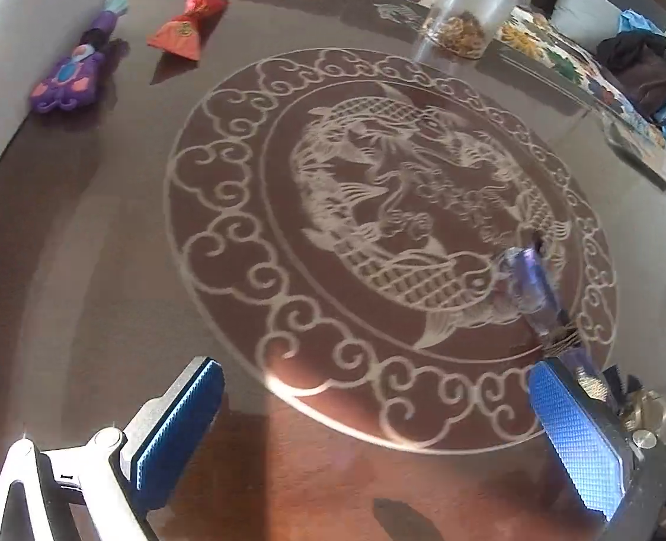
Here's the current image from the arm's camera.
Query: how about the red pouch at pixel (188, 22), is it farther than 4.6 inches from the camera
Yes or no?
Result: Yes
Query: Find the depth of the purple clip at pixel (529, 283). Answer in inches. Round it.
Result: 8
Query: What distance separates pixel (483, 61) from the camera in inches? Round it.
Result: 14
Query: Give me the range from the camera to pixel (227, 90). Answer in inches. Round it.
Result: 9
Query: Checking: how far is pixel (292, 464) from my camera right now in inches? Round it.
Result: 6
